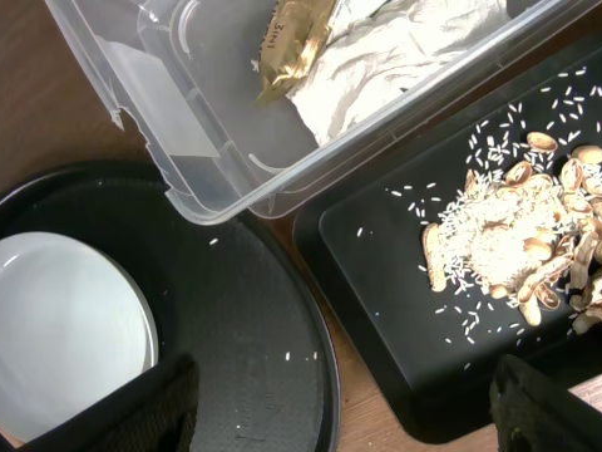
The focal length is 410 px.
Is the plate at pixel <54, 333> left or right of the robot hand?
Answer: left
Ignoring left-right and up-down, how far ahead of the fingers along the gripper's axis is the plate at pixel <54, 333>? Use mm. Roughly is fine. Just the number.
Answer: 205
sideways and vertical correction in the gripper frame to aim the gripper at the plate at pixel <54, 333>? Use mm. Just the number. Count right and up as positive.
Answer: -251, -160
